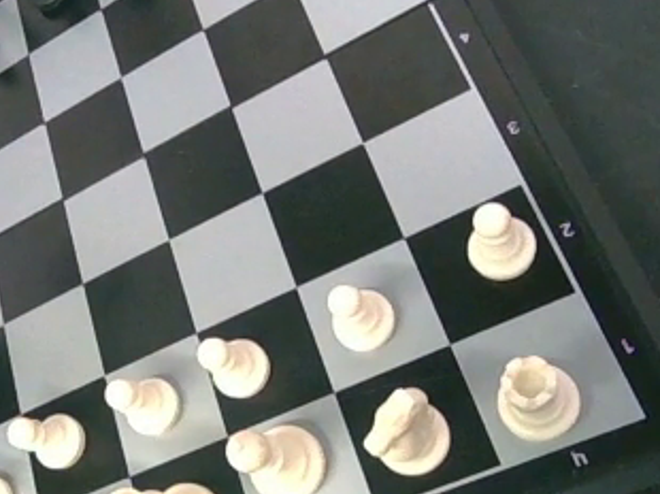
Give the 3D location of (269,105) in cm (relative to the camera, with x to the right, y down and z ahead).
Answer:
(-1.9, -4.2, 25.3)

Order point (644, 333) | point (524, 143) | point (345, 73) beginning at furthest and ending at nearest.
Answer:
point (345, 73), point (524, 143), point (644, 333)

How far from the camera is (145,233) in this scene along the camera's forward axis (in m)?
0.251

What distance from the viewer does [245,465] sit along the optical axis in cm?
18.4

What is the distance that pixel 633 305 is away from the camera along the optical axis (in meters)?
0.202

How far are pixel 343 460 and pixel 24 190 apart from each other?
0.472 feet

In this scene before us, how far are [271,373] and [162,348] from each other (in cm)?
3.5

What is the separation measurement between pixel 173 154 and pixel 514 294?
0.366 ft

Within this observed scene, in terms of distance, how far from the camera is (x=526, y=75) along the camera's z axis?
23.3 cm

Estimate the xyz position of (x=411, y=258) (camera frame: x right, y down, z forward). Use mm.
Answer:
(21, 3, 222)

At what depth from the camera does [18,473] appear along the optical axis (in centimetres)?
23.5

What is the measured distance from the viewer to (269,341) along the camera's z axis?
8.89 inches

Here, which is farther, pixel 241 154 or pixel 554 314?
pixel 241 154

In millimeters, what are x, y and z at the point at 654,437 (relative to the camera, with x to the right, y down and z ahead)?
(71, 42, 191)

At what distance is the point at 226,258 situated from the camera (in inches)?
9.42

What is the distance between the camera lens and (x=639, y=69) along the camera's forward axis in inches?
9.41

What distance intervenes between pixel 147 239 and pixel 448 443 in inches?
4.26

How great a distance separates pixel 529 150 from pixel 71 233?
5.45 inches

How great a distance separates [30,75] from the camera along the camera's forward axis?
0.289 m

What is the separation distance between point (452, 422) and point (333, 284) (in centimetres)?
4.9

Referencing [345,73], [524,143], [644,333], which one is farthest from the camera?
[345,73]

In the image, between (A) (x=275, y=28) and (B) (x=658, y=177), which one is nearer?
(B) (x=658, y=177)

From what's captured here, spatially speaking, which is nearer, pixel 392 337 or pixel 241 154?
pixel 392 337
